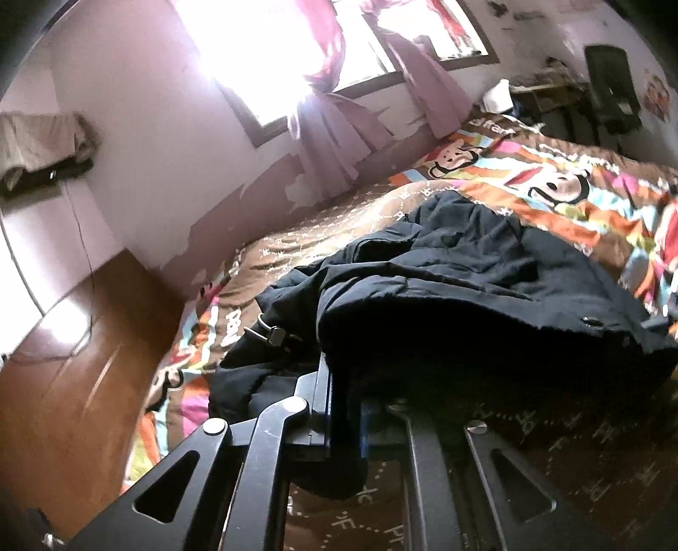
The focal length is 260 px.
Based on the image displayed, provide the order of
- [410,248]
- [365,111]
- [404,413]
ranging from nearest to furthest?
[404,413] < [410,248] < [365,111]

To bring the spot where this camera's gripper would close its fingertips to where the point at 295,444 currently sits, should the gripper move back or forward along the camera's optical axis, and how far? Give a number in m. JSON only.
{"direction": "back", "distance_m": 0.068}

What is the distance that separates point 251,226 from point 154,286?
2.009 feet

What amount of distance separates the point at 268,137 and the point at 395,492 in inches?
52.14

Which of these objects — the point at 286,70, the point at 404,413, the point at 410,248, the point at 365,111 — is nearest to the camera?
the point at 404,413

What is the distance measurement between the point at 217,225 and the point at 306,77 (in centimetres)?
86.7

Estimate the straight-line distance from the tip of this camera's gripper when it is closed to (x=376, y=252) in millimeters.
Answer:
405

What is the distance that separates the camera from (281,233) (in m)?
1.029

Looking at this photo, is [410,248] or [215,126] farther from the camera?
[215,126]

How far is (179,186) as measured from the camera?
103.5 cm

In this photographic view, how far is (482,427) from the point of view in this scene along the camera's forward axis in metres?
0.058

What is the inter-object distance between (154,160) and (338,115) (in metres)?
0.943

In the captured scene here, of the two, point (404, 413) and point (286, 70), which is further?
point (286, 70)

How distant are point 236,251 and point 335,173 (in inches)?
22.78

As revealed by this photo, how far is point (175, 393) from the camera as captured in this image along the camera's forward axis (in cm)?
52.8

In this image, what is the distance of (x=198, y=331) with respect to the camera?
2.560 ft

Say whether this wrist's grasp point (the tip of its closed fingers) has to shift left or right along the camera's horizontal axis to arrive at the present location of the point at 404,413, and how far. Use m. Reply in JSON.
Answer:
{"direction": "right", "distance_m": 0.019}

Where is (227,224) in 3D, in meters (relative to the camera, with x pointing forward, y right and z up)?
(1.188, -0.573, 0.302)

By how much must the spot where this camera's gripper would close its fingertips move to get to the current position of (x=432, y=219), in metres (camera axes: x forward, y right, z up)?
(0.385, 0.193, 0.174)

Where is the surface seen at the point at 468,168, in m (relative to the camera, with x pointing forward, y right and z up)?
(0.917, 0.536, 0.489)

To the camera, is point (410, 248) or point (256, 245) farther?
point (256, 245)

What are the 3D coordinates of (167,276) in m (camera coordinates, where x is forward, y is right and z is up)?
(1.195, -0.960, 0.044)

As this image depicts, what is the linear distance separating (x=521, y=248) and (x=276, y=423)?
418 mm

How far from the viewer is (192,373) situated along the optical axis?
0.553 metres

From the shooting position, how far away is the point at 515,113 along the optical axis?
0.942 m

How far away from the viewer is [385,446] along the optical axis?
0.199 ft

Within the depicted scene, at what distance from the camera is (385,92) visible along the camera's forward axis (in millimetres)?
1072
